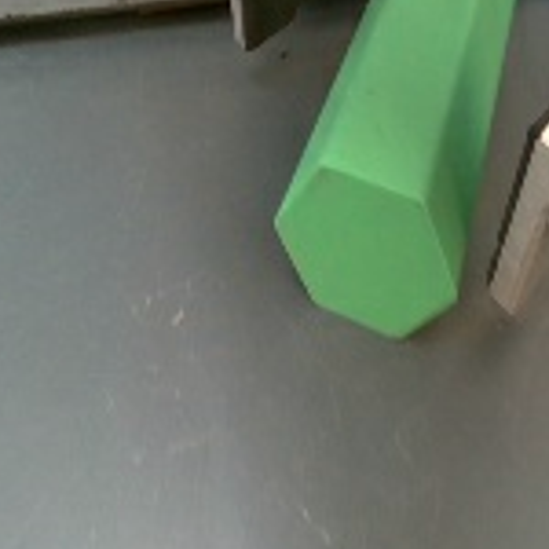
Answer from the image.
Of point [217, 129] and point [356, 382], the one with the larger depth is point [217, 129].
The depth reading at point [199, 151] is 6.5 inches.
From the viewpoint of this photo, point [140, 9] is 7.4 inches away.
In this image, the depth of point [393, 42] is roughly 5.1 inches.
